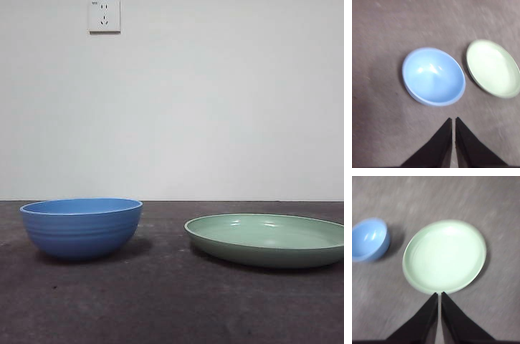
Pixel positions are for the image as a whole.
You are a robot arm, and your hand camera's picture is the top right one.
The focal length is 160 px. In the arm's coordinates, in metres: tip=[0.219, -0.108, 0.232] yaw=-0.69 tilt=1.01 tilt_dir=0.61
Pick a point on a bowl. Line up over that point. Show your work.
Bowl: at (433, 76)
Going straight down, the gripper lands at: (407, 162)
Error right in the image ~ 0.028 m
Error up in the image ~ 0.186 m
Image right, in the arm's axes = (cos(yaw), sin(yaw)) = (cos(-0.69), sin(-0.69)) = (0.771, -0.637)
Image up, in the arm's axes = (-sin(yaw), cos(yaw)) = (0.637, 0.771)
Move = error right * image right + error up * image up = 0.028 * (0.771, -0.637) + 0.186 * (0.637, 0.771) = (0.140, 0.126) m
New position = tip + move = (0.219, -0.108) + (0.140, 0.126) = (0.359, 0.018) m
Distance to move = sqrt(0.140**2 + 0.126**2) = 0.188 m
Lined up before the move (within 0.02 m)? 0.188 >= 0.02, so no
